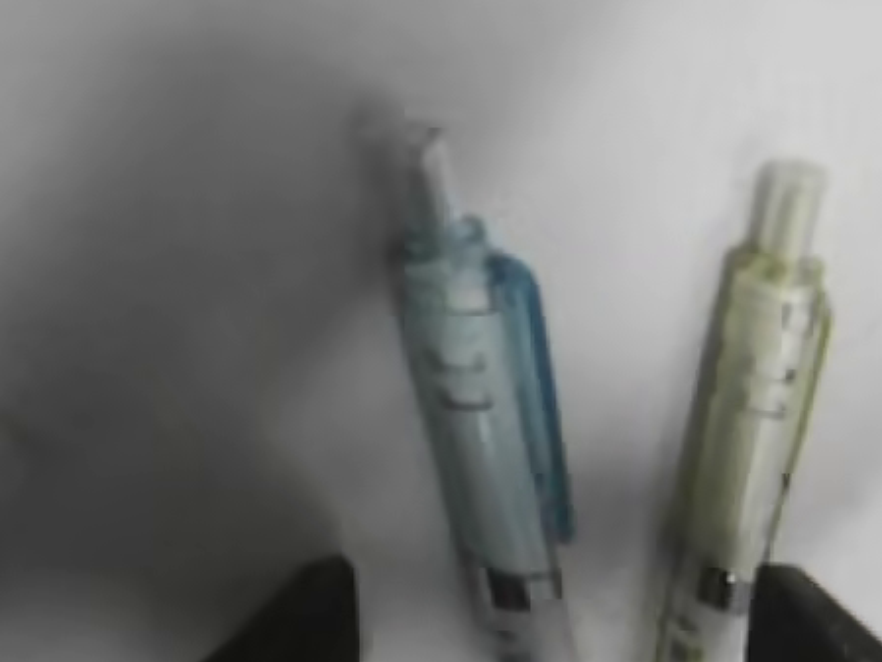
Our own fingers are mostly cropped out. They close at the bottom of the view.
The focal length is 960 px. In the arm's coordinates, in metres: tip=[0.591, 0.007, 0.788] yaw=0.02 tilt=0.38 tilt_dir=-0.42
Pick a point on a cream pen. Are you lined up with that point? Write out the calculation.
Cream pen: at (739, 509)
Spot straight below the gripper: (544, 617)
Gap right in the picture ≈ 0.026 m
Gap up in the picture ≈ 0.010 m
Picture right, in the arm's axes = (cos(yaw), sin(yaw)) = (cos(0.02), sin(0.02)) = (1.000, 0.020)
Picture up, in the arm's axes = (-sin(yaw), cos(yaw)) = (-0.020, 1.000)
Move = gap right × picture right + gap up × picture up = 0.026 × (1.000, 0.020) + 0.010 × (-0.020, 1.000) = (0.026, 0.011) m
New position = tip + move = (0.591, 0.007) + (0.026, 0.011) = (0.617, 0.018) m
Distance to move = √(0.026² + 0.011²) = 0.028 m
Lined up (within 0.02 m)? 0.028 ≥ 0.02, so no
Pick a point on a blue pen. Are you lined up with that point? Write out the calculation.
Blue pen: at (490, 531)
Spot straight below the gripper: (544, 617)
Gap right in the picture ≈ -0.007 m
Gap up in the picture ≈ 0.015 m
Picture right, in the arm's axes = (cos(yaw), sin(yaw)) = (cos(0.02), sin(0.02)) = (1.000, 0.020)
Picture up, in the arm's axes = (-sin(yaw), cos(yaw)) = (-0.020, 1.000)
Move = gap right × picture right + gap up × picture up = -0.007 × (1.000, 0.020) + 0.015 × (-0.020, 1.000) = (-0.007, 0.015) m
New position = tip + move = (0.591, 0.007) + (-0.007, 0.015) = (0.584, 0.022) m
Distance to move = √((-0.007)² + 0.015²) = 0.017 m
Lined up (within 0.02 m)? 0.017 < 0.02, so yes
